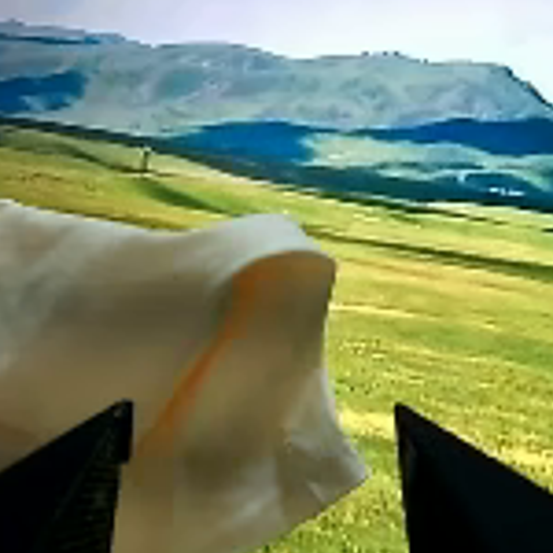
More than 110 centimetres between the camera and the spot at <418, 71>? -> no
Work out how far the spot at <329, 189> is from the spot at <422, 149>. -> 5.4 centimetres
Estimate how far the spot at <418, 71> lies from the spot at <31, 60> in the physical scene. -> 23.3 centimetres
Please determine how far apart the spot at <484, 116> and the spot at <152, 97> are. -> 18.9 centimetres
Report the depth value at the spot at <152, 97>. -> 50.3 centimetres
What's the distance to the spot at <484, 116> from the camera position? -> 46.4 centimetres
